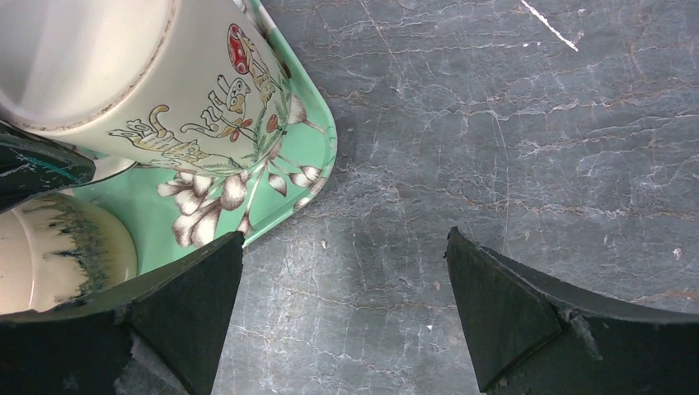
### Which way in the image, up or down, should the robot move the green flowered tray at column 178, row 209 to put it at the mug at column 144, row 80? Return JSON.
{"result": "up"}

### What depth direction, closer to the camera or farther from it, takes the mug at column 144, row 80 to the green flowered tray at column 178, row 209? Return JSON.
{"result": "farther"}

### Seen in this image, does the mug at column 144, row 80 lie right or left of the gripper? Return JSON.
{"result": "left"}

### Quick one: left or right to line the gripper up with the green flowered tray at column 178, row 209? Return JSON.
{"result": "left"}

